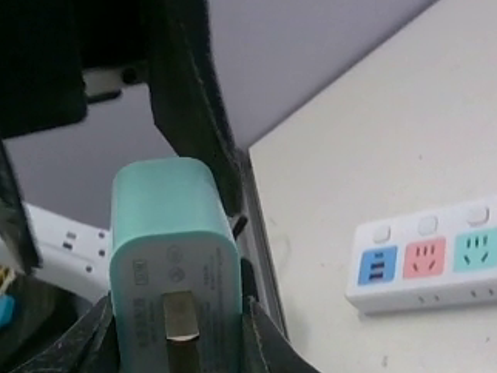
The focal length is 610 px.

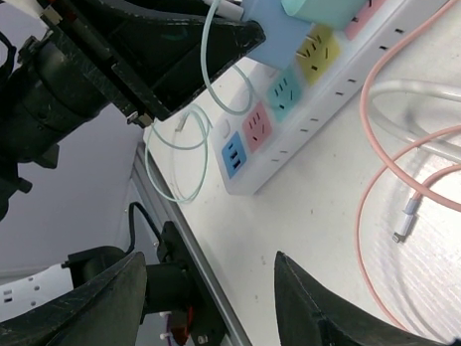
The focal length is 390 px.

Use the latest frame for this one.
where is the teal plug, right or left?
right

